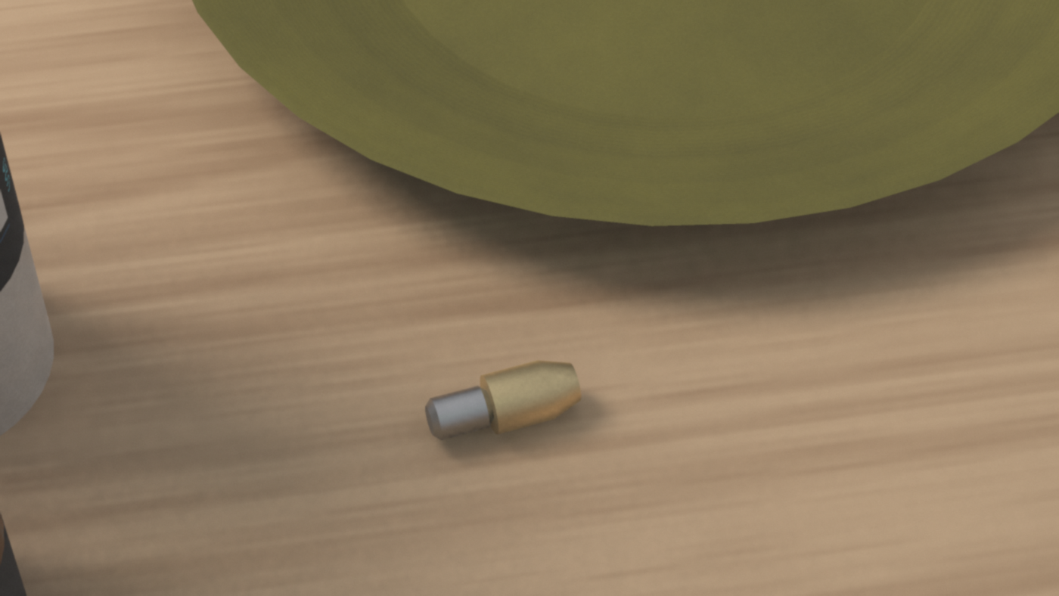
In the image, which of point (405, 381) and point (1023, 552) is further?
point (405, 381)

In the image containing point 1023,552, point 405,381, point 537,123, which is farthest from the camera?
point 537,123

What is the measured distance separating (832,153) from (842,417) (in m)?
0.070

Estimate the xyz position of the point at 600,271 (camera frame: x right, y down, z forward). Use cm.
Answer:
(1.7, -0.6, 55.7)

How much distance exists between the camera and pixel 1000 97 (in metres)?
0.567

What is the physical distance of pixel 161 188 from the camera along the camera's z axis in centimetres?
57.6

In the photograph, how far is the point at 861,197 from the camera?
538 millimetres

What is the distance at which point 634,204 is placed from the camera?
54.0 centimetres

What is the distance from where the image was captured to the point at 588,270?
55.7 cm

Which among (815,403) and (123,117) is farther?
(123,117)

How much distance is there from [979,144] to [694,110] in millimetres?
75

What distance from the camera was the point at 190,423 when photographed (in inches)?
20.80

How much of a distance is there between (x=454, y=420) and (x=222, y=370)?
6.0 cm

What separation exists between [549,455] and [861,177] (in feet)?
0.329

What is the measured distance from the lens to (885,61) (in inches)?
23.44

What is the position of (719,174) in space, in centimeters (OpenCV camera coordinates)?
(4.5, -3.0, 55.7)

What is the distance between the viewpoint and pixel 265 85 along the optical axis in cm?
56.4
